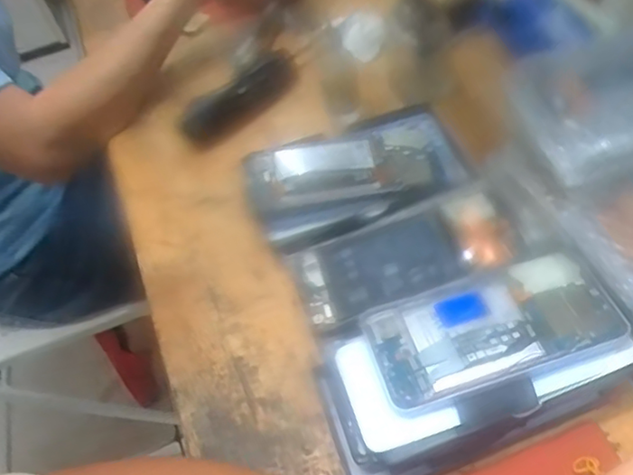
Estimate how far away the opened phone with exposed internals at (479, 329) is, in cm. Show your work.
Opposite edges: (378, 368), (605, 290)
Real size across the line of sight ≈ 15.2 cm
Size in the image = √((605 - 378)² + (368 - 290)²) = 240 px
Focal length ≈ 610 px
Distance from the camera = focal length · real size / size in the image = 610 · 15.2 / 240 = 38.6 cm
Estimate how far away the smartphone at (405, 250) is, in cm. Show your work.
Opposite edges: (300, 296), (508, 216)
Real size across the line of sight ≈ 16.1 cm
Size in the image = √((508 - 300)² + (296 - 216)²) = 223 px
Distance from the camera = focal length · real size / size in the image = 610 · 16.1 / 223 = 44.0 cm
